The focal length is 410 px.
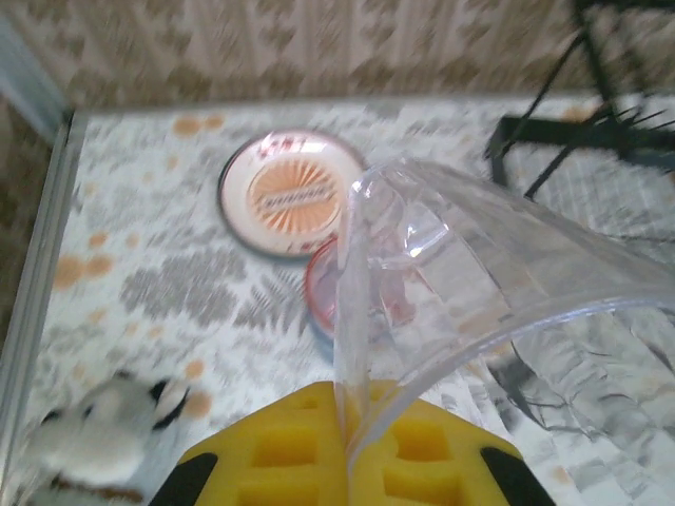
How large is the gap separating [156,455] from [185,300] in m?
0.184

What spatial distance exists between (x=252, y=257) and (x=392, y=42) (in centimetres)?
37.4

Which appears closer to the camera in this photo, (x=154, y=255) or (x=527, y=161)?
(x=154, y=255)

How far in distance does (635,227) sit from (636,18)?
31.4 cm

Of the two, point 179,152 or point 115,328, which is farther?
point 179,152

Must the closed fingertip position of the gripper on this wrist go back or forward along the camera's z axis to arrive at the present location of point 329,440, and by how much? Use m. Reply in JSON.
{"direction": "back", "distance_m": 0.026}

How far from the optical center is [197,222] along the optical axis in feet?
1.801

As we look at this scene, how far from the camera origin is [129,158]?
23.16 inches

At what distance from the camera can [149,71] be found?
0.601m

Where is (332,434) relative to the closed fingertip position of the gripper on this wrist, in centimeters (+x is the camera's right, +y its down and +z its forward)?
(-0.3, -0.4, -2.5)

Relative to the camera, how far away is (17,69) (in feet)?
1.805

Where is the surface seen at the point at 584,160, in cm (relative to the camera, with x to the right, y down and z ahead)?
(37.2, -14.2, 62.2)

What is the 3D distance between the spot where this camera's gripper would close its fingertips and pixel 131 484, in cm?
36.3

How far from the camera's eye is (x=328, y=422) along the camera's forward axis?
73 millimetres

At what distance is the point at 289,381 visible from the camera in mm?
468

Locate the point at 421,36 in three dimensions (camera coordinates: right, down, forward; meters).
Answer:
(0.117, -0.317, 0.595)

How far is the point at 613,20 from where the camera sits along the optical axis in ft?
1.979

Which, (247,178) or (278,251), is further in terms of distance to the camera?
(247,178)

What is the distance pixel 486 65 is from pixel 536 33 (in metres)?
0.080

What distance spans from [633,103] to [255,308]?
701 mm

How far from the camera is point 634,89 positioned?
0.701 metres

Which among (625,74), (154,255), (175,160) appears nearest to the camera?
(154,255)

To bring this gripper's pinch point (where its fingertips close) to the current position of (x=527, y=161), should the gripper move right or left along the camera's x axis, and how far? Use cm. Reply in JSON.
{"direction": "right", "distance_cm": 28.0}

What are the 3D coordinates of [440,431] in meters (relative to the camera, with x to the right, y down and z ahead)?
(0.017, 0.030, 0.069)

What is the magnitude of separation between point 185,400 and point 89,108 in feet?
1.656

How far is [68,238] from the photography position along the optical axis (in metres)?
0.531

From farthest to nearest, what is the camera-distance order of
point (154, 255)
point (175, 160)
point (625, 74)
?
point (625, 74), point (175, 160), point (154, 255)
